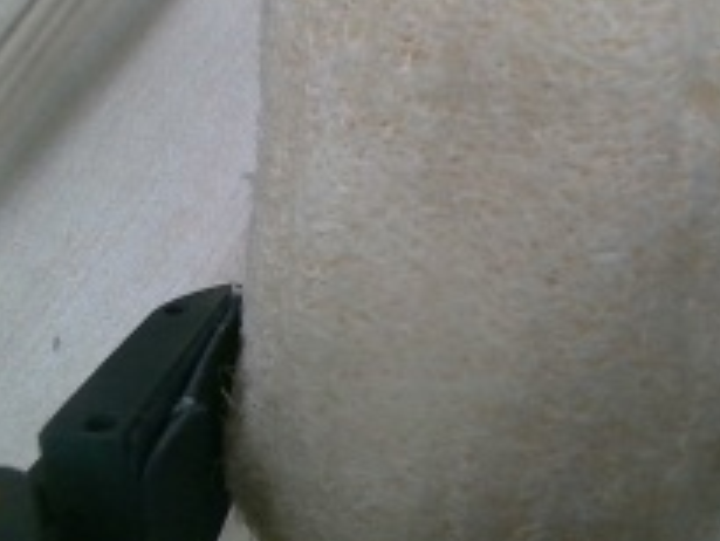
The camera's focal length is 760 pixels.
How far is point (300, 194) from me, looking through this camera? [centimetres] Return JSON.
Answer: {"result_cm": 7}
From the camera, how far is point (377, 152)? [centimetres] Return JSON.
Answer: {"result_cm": 7}
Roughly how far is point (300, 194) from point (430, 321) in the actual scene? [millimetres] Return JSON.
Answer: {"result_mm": 17}
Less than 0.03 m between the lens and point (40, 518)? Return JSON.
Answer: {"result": false}
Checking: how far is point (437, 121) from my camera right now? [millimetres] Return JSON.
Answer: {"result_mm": 64}
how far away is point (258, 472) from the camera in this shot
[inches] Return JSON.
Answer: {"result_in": 3}
